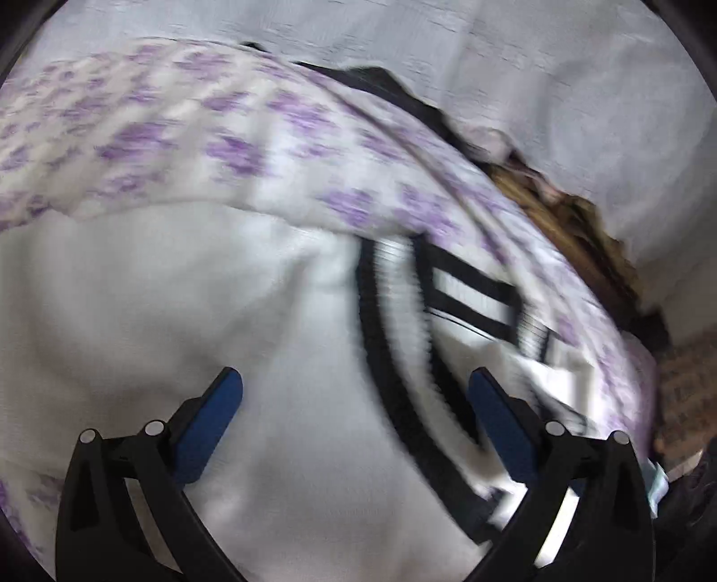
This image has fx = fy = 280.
Seen from the camera, the purple-flowered white bedsheet near (188, 147) lies at a depth of 14.8 cm.
Seen from the camera, the point at (323, 288) lies at a depth of 15.4 cm.
Seen from the camera, the point at (488, 128) lies at a depth of 35.8 cm.
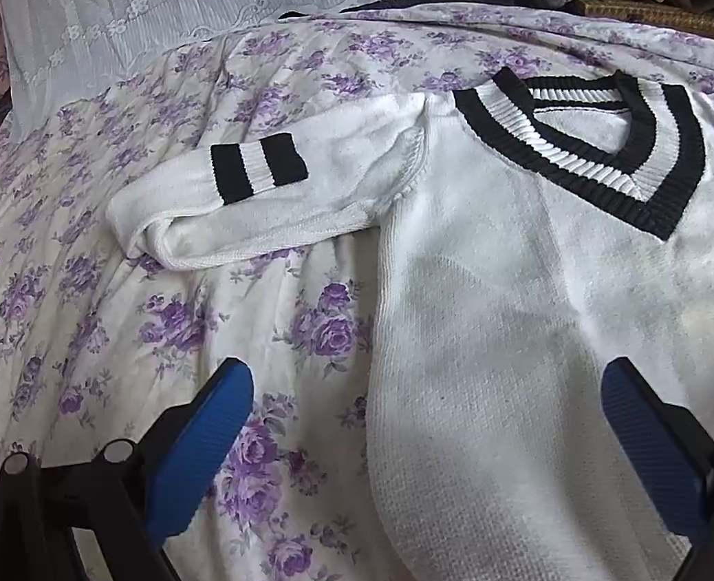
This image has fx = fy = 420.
Seen from the camera, the floral bedspread near (172, 317) lies at a depth of 23.1 cm.
Seen from the camera, the black-and-white V-neck near (597, 152) lies at a depth of 26.7 cm.
Seen from the camera, the small white knit sweater near (541, 317) lies at a depth of 19.1 cm.
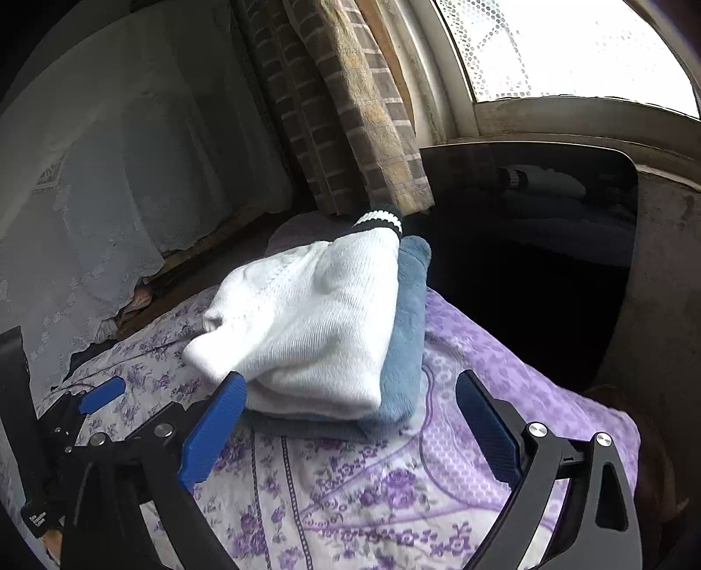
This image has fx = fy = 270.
Seen from the camera, the point at (434, 453) lies at a depth of 18.6 cm.
Seen from the camera, the point at (154, 158) lies at a depth of 50.2 cm.
Seen from the camera, the point at (417, 511) lies at a depth of 15.0 cm.
